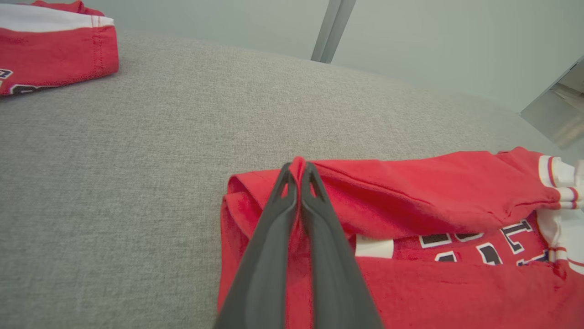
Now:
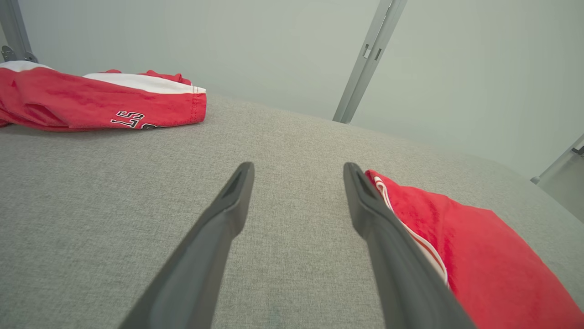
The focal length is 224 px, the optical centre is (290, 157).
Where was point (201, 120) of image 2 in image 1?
[116, 70]
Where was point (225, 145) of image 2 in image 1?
[155, 108]
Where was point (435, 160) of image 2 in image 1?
[437, 104]
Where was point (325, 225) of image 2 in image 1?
hidden
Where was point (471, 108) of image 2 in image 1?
[465, 39]
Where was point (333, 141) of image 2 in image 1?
[315, 88]
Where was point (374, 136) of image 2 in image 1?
[365, 77]
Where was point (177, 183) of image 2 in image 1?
[69, 183]
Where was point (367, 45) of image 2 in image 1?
out of view
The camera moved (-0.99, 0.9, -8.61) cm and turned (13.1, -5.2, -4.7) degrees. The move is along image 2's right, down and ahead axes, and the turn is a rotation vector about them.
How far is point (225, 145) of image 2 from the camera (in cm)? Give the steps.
Same point in image 1: (155, 108)
Lens distortion: small
With the camera's turn undone = (155, 108) rotated by (-13.1, 5.2, 4.7) degrees = (187, 152)
Parallax in x = 187 - 225 = -38 px
Pixels from centre = 187 - 290 = -103 px
Depth = (focal length * move right - pixels from centre * move ahead) / parallax = (224 * (-0.99) - (-103) * (-8.61)) / (-38) = (-221.76 - 886.83) / (-38) = -1108.59 / (-38) = 29.2 cm
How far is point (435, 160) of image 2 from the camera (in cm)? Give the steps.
Same point in image 1: (437, 104)
Lens distortion: small
With the camera's turn undone = (437, 104) rotated by (-13.1, 5.2, 4.7) degrees = (466, 168)
Parallax in x = 466 - 435 = 31 px
Pixels from centre = 466 - 290 = 176 px
Depth = (focal length * move right - pixels from centre * move ahead) / parallax = (224 * (-0.99) - 176 * (-8.61)) / 31 = (-221.76 - (-1515.36)) / 31 = 1293.6 / 31 = 41.7 cm
